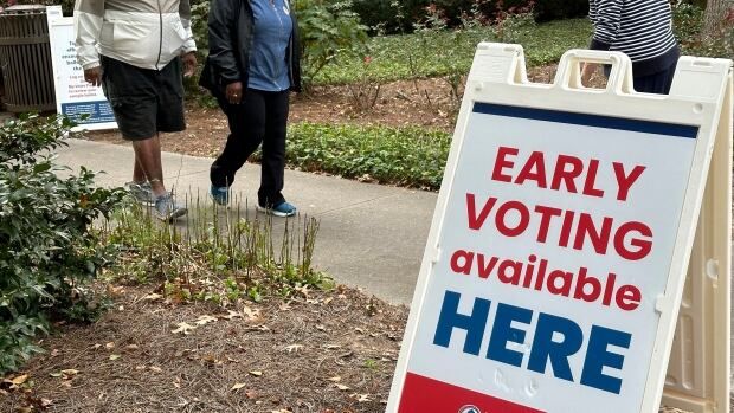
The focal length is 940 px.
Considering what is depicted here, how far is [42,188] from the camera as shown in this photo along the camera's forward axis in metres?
3.61

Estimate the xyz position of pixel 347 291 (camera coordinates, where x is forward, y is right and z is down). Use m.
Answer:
(4.57, -0.10, 0.42)

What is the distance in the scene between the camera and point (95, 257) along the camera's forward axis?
390 centimetres

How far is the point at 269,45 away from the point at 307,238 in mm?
1650

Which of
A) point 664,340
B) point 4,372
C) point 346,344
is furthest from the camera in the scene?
point 346,344

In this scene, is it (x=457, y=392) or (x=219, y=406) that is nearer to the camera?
(x=457, y=392)

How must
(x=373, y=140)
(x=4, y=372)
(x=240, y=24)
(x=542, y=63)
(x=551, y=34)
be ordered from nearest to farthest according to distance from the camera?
(x=4, y=372) → (x=240, y=24) → (x=373, y=140) → (x=542, y=63) → (x=551, y=34)

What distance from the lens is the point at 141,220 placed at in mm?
5078

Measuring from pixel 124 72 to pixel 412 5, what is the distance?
17107 millimetres

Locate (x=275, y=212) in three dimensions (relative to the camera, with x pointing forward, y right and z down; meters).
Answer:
(6.09, -0.60, 0.04)

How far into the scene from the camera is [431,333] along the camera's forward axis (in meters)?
2.82

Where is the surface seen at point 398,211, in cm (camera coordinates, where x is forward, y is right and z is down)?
(626, 21, 3)

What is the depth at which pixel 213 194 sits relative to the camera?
245 inches

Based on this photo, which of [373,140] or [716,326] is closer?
[716,326]

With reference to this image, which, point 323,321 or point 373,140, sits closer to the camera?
point 323,321

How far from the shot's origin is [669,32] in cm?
564

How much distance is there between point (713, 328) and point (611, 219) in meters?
0.47

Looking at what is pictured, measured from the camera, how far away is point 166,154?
848 centimetres

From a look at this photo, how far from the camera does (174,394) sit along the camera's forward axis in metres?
3.43

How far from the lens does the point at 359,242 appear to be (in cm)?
558

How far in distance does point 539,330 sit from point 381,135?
6.03 metres

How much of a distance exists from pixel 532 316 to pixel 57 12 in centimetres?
852

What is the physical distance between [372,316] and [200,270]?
919 mm
